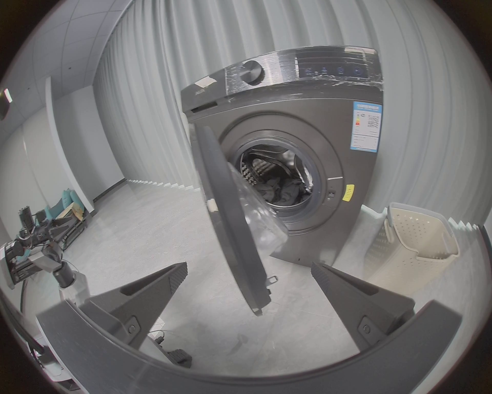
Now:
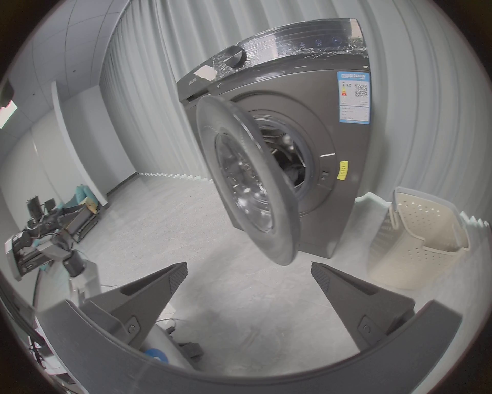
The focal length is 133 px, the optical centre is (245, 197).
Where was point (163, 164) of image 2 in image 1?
[153, 171]
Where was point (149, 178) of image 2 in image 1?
[137, 185]
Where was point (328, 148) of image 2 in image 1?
[336, 171]
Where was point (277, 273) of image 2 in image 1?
[278, 287]
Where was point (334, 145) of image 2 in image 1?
[343, 170]
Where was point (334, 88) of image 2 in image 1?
[349, 117]
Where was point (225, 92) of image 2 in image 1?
[237, 108]
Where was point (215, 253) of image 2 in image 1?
[213, 269]
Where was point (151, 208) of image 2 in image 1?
[141, 218]
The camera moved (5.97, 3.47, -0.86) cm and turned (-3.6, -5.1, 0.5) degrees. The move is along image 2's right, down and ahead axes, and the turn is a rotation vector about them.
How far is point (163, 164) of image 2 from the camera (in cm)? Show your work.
In image 1: (153, 171)
Lens distortion: too large to triangulate
Estimated depth ≈ 194.0 cm
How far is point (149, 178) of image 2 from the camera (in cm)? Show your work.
In image 1: (137, 185)
Lens distortion: too large to triangulate
Estimated depth ≈ 246.8 cm
